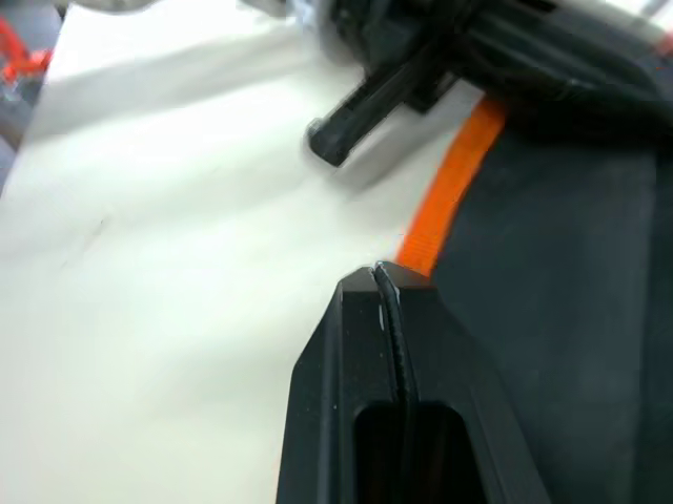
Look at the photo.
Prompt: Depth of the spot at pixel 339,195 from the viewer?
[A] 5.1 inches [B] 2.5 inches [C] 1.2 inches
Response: [A] 5.1 inches

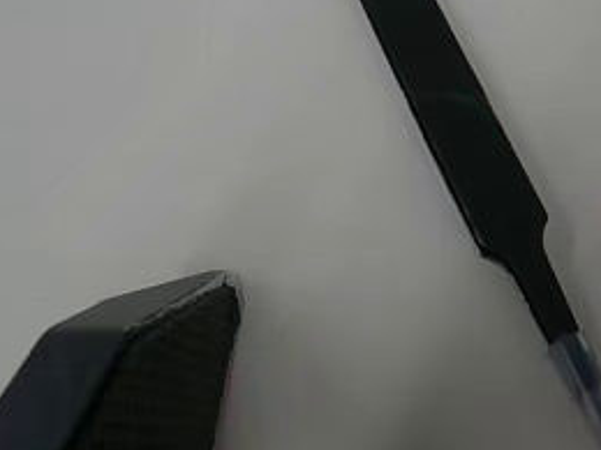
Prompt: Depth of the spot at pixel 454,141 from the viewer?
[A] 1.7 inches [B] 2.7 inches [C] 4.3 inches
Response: [C] 4.3 inches

